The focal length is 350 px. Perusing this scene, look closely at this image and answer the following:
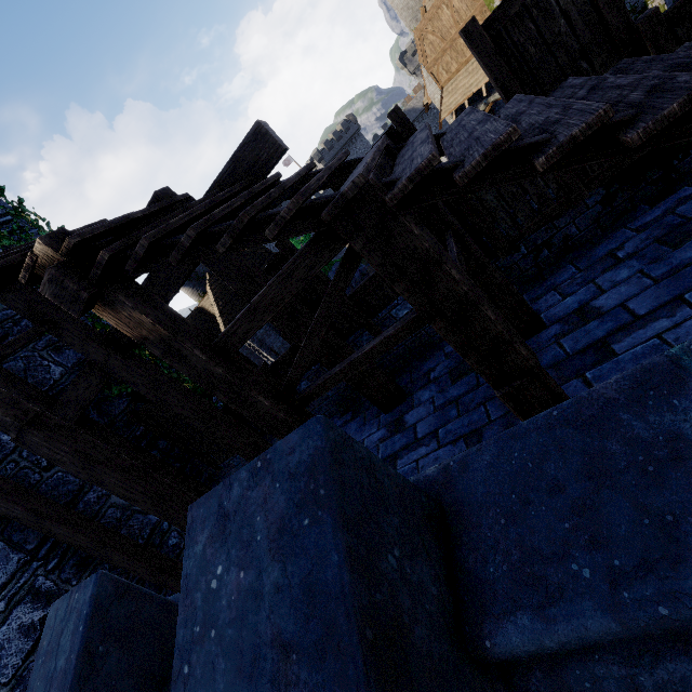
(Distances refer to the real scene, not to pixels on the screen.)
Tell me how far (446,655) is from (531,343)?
3.24m

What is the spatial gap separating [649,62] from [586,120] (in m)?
1.50

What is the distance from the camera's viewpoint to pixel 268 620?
1.46m

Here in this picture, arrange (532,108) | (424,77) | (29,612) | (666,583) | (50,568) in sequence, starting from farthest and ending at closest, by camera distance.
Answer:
(424,77)
(50,568)
(29,612)
(532,108)
(666,583)

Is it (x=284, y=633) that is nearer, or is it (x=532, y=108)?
(x=284, y=633)

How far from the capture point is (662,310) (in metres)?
2.98

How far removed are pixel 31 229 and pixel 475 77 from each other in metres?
20.5

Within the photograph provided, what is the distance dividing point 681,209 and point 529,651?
427 centimetres

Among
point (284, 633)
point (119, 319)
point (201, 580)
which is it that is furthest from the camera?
point (119, 319)

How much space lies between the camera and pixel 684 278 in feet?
9.84

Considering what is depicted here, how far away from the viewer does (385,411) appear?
5051 mm

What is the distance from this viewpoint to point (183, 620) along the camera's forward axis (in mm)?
1889

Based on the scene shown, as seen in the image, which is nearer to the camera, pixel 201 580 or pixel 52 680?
pixel 201 580

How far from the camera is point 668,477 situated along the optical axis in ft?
4.43

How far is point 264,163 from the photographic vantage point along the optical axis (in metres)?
3.88

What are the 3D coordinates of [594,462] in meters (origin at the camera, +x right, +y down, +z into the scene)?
(1.14, 0.53, 1.59)

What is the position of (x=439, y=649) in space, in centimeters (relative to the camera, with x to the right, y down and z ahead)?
(37, 121, 139)

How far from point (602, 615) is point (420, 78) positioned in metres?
82.2

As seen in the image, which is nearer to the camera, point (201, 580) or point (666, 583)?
point (666, 583)

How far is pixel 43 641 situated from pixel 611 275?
682 centimetres

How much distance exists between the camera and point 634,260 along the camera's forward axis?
3.54 m

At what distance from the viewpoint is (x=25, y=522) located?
5129mm

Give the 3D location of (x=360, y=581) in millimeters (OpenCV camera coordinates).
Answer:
(55, 885, 1302)
